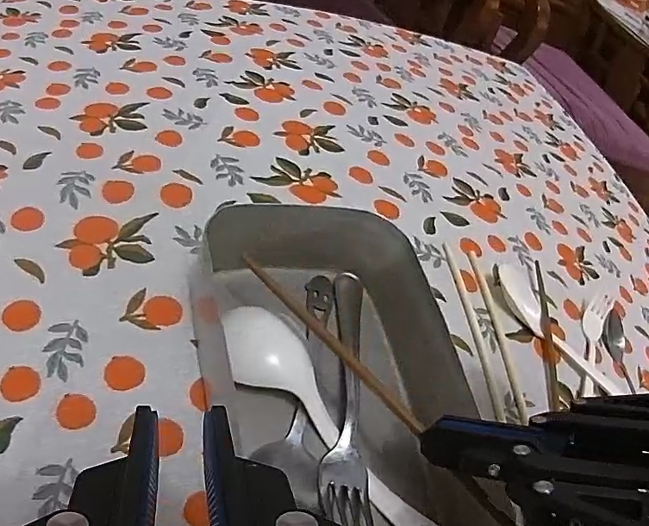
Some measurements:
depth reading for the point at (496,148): 57 centimetres.
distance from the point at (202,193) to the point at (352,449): 20 centimetres.
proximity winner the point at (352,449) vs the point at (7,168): The point at (352,449).
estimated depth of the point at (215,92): 45 centimetres.
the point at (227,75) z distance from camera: 48 centimetres.
